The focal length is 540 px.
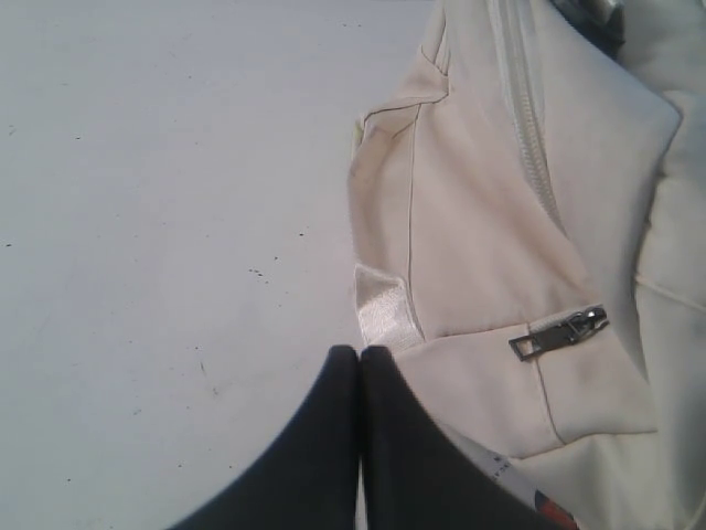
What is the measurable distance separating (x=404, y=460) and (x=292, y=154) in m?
0.351

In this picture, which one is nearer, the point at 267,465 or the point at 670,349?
the point at 267,465

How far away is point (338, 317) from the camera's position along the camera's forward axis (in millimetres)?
295

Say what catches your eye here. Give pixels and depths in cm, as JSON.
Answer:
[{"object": "duffel bag", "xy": [496, 220], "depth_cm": 27.4}]

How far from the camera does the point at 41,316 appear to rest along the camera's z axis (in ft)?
0.967

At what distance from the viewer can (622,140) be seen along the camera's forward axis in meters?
0.133

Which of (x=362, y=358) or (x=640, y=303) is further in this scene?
(x=640, y=303)

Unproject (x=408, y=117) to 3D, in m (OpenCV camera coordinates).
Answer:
(0.041, -0.087, 0.385)

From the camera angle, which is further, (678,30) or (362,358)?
(678,30)

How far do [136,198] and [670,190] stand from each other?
0.325 metres

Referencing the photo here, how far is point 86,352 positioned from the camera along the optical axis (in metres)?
0.280

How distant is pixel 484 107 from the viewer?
7.24 inches

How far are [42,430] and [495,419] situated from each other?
203mm

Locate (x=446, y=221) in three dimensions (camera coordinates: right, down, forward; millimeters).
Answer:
(51, -10, 289)

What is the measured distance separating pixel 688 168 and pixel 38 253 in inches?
13.14

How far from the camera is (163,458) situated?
243 mm

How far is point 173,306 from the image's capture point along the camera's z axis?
30.1cm

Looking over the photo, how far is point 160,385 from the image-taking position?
267 millimetres
